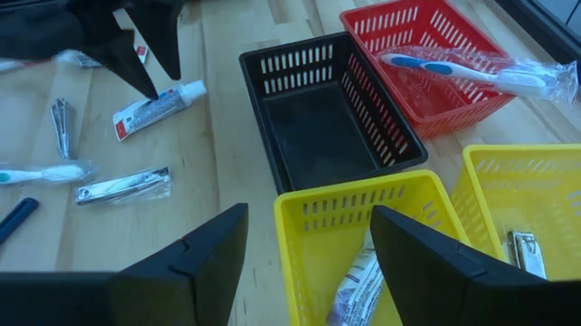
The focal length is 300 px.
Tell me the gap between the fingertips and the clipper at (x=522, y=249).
20.0 cm
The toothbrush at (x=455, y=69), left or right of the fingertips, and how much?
Right by 14.0 cm
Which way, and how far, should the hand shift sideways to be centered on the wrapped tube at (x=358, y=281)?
Right by 3.7 cm
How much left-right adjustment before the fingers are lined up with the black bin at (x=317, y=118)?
Right by 1.8 cm
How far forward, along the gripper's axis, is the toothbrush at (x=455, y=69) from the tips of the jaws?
18.3 cm
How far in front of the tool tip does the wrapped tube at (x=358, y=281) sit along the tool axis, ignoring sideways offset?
6.2 cm
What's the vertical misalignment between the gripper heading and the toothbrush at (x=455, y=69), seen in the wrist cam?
Up by 4.3 cm
